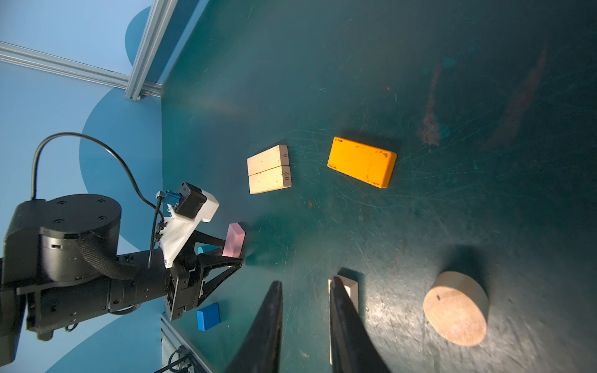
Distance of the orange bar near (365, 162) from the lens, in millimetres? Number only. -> 178
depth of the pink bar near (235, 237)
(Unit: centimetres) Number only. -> 33.2
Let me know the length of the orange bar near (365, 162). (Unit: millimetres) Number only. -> 58
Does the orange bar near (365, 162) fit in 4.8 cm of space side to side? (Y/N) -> Y.
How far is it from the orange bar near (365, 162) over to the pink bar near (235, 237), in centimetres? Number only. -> 24.5
